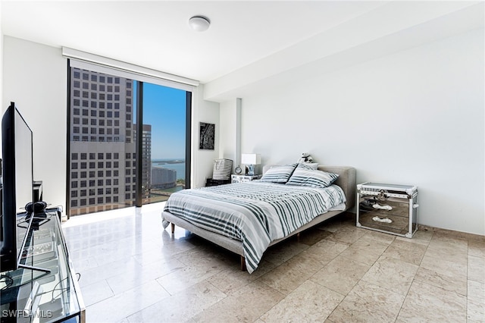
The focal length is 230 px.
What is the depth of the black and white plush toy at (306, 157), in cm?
411.7
